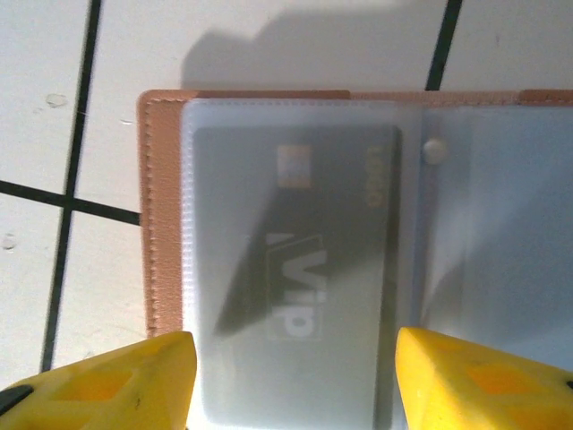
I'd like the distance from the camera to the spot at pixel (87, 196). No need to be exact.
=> Maybe 11 cm.
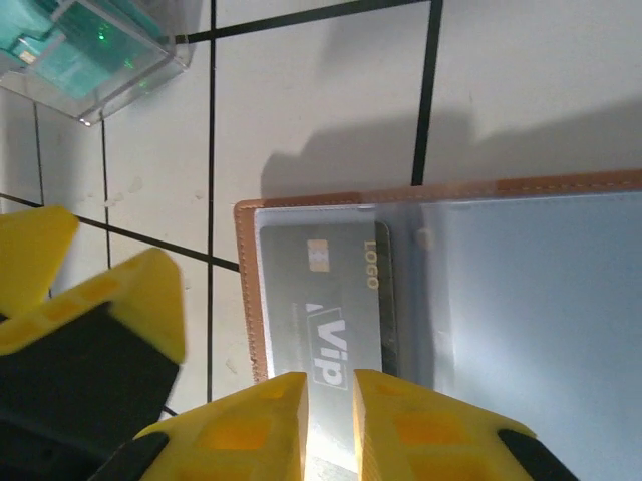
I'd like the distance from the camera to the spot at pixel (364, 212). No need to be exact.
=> Maybe 13 cm.
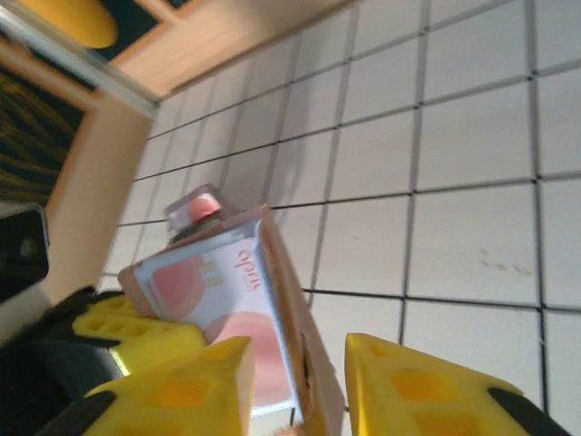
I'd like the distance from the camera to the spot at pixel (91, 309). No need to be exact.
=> Maybe 19 cm.
